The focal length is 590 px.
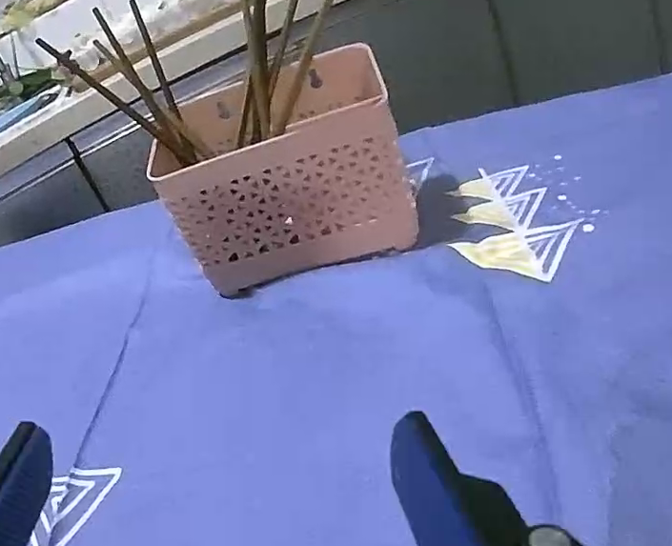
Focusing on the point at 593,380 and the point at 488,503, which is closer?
the point at 488,503

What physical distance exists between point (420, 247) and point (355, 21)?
24.50 inches

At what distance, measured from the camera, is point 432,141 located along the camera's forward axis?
20.68 inches

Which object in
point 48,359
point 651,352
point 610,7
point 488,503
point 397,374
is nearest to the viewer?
point 488,503

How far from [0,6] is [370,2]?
99.8 cm

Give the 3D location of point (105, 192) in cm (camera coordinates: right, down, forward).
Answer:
(-35.3, -12.7, 84.9)

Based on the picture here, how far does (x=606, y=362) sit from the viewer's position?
27.1cm

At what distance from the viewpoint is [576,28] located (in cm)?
80.0

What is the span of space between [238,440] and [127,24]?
32.61 inches

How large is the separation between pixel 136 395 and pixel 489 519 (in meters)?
0.317

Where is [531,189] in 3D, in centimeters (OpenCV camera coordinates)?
(14.5, -6.0, 41.1)

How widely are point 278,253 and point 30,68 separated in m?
1.115

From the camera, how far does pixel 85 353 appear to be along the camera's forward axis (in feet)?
1.371

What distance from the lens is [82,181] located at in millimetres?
828

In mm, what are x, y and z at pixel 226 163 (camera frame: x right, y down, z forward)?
(-67, -69, 357)

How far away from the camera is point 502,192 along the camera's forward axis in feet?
1.369

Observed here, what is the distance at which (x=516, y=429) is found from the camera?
261 millimetres

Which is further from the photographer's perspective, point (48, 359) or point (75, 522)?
point (48, 359)

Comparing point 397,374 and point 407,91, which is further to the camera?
point 407,91

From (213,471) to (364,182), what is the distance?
7.77 inches

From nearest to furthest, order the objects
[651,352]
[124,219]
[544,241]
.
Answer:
[651,352] → [544,241] → [124,219]

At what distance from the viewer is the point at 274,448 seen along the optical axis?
297mm

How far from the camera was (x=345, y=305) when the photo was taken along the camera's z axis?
37.0 cm
